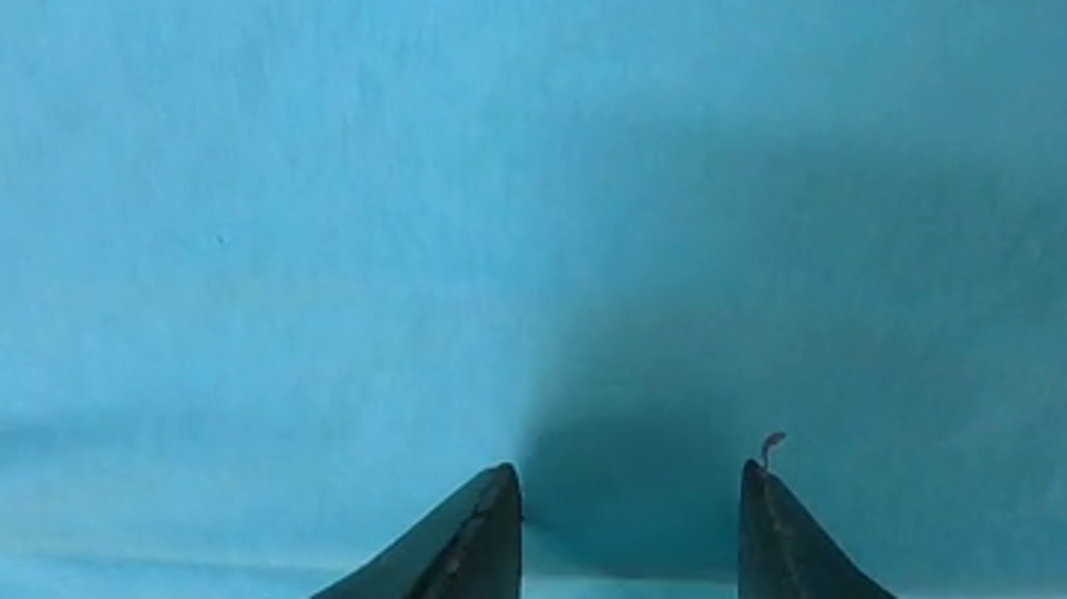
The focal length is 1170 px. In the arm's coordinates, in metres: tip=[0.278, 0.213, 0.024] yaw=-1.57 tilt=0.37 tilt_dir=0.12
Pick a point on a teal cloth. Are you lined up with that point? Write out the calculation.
Teal cloth: at (644, 7)
Going straight down, the gripper lands at: (633, 443)
Offset right in the picture ≈ 0.002 m
Offset up in the picture ≈ 0.059 m
Picture right, in the arm's axes = (cos(yaw), sin(yaw)) = (cos(-1.57), sin(-1.57)) = (0.001, -1.000)
Picture up, in the arm's axes = (-sin(yaw), cos(yaw)) = (1.000, 0.001)
Move = offset right × picture right + offset up × picture up = 0.002 × (0.001, -1.000) + 0.059 × (1.000, 0.001) = (0.059, -0.002) m
Goal = tip + move = (0.278, 0.213) + (0.059, -0.002) = (0.337, 0.211) m
Length of the move = √(0.059² + (-0.002)²) = 0.059 m
Lined up (within 0.02 m)? 0.059 ≥ 0.02, so no
